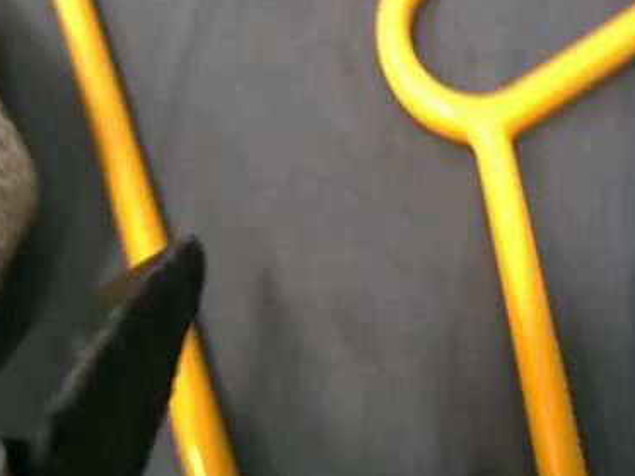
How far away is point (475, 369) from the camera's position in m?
0.145

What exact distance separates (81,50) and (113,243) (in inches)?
1.94

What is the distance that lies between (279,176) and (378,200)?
31 millimetres

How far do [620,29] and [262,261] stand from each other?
11.6cm

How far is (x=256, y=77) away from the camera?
0.181 meters

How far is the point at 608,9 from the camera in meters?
0.166

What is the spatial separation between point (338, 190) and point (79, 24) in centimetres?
9.5

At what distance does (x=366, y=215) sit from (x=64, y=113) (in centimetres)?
10.4

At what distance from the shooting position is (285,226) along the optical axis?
16.6 centimetres

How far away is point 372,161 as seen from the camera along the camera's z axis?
6.55 inches

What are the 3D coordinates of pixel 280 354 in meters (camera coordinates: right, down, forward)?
(-0.010, 0.024, 0.156)

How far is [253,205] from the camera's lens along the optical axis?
169 millimetres

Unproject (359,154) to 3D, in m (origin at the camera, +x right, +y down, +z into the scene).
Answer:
(0.013, -0.019, 0.168)

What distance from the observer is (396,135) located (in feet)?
0.547

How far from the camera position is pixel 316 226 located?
164mm

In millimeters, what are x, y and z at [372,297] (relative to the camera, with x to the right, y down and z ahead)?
(16, 13, 155)

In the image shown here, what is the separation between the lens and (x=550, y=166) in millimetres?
155
